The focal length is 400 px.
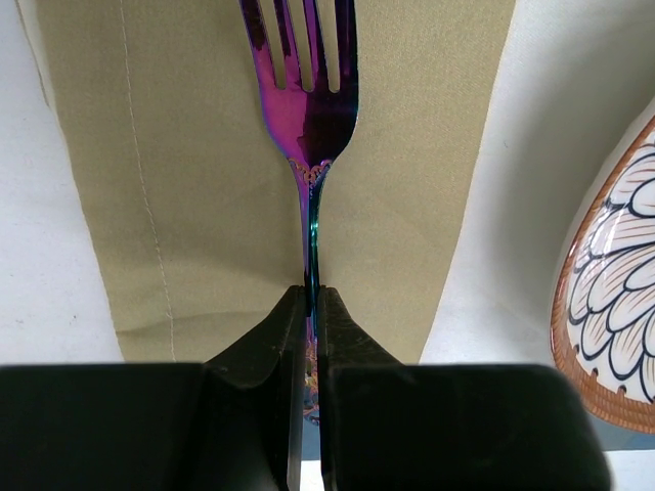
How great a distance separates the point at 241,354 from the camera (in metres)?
0.083

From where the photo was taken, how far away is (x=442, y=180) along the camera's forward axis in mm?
133

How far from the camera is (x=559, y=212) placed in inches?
5.62

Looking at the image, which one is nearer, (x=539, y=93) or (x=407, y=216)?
(x=539, y=93)

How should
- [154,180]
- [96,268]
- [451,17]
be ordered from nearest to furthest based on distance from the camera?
1. [451,17]
2. [154,180]
3. [96,268]

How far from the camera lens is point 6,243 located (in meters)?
0.142

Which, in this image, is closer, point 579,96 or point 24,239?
point 579,96

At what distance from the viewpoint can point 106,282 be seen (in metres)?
0.151

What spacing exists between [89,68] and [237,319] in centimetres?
10.1

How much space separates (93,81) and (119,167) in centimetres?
2.6

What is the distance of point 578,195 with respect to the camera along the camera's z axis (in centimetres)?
14.0

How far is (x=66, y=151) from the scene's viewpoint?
0.123 metres

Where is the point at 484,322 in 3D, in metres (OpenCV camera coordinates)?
(0.067, 0.031, 0.173)

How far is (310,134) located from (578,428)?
0.311ft

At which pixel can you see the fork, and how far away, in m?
[308,112], 0.107 m

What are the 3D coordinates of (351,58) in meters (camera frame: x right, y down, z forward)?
(0.005, -0.050, 0.103)

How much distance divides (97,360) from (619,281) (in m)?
0.222

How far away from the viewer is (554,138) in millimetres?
127
